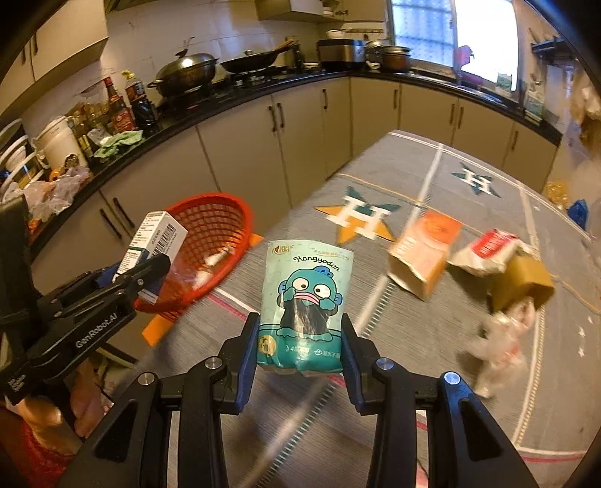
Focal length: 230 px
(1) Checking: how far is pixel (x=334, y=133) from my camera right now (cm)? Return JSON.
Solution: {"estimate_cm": 132.0}
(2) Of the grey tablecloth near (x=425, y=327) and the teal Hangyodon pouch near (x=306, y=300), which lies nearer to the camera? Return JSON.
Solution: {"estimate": "teal Hangyodon pouch"}
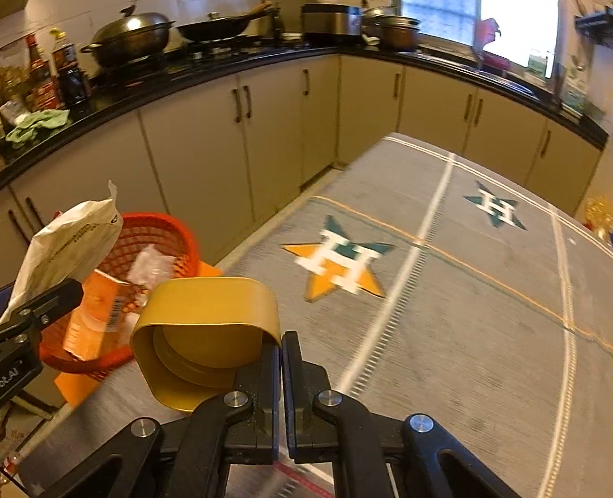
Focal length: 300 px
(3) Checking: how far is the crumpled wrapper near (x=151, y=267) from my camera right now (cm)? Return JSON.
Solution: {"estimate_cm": 30.1}
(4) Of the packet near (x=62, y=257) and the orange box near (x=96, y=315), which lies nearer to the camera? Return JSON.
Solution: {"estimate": "packet"}
